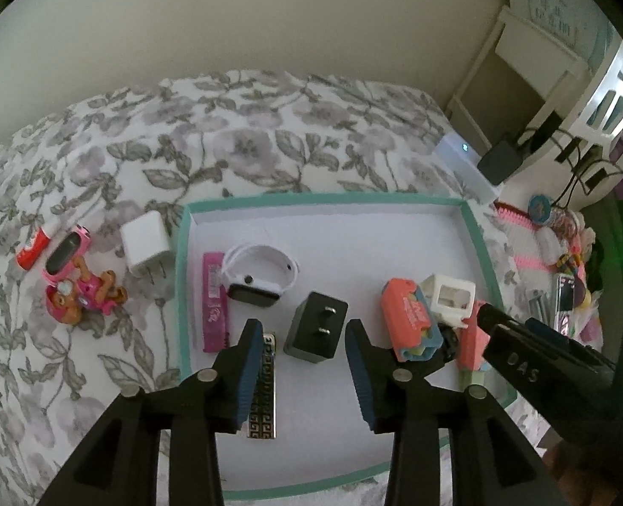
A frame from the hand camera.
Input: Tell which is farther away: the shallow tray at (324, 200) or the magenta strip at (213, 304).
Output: The shallow tray
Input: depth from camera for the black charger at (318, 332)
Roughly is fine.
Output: About 153 mm
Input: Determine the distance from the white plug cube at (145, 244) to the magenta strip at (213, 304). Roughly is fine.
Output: About 77 mm
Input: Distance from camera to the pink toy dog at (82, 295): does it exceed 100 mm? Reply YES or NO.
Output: YES
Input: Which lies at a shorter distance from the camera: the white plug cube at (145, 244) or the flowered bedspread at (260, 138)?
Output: The white plug cube
